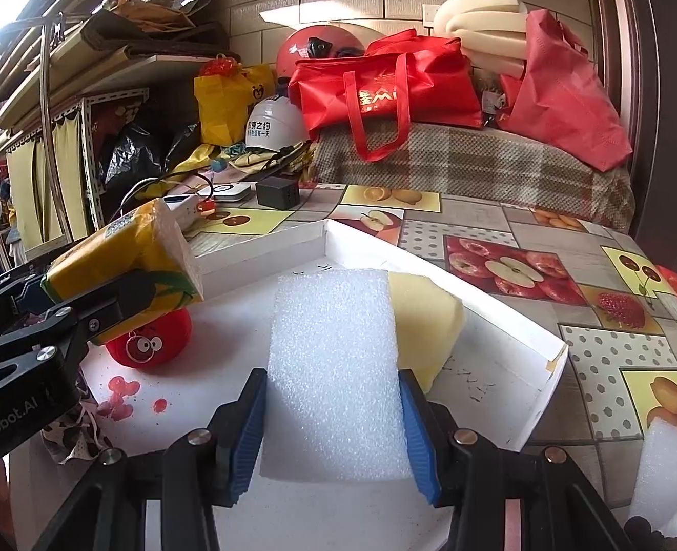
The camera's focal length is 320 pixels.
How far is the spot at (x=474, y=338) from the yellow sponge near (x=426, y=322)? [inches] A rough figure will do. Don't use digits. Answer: Three inches.
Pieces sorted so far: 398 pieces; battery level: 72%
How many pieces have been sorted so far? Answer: 398 pieces
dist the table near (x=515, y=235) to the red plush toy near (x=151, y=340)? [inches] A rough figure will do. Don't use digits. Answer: Seventeen inches.
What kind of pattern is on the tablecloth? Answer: Fruit pictures in a patchwork of tiles
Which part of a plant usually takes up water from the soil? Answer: The roots
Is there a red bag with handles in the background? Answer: Yes, there is.
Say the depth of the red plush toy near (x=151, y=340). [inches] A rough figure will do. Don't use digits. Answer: Seven inches.
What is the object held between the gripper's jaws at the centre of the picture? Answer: A white foam block
